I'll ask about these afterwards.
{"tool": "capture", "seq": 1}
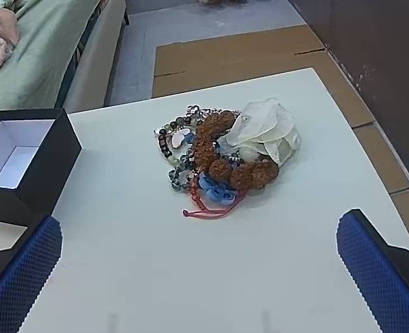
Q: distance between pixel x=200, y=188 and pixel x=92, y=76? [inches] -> 29.6
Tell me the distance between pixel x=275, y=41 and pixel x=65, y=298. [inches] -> 52.0
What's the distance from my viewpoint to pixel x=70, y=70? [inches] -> 32.6
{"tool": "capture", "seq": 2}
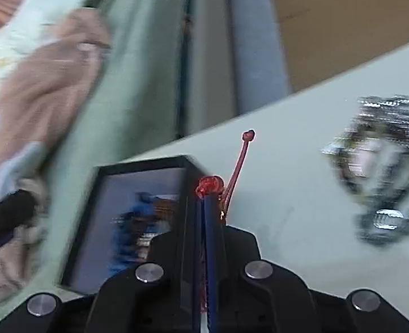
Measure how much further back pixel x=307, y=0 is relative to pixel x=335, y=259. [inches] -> 33.4
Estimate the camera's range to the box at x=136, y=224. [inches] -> 11.7
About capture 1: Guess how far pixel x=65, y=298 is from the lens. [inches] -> 10.4
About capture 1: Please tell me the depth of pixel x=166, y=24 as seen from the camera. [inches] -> 64.1
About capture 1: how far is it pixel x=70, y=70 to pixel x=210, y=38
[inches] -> 31.4
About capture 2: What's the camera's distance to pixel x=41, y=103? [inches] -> 21.2
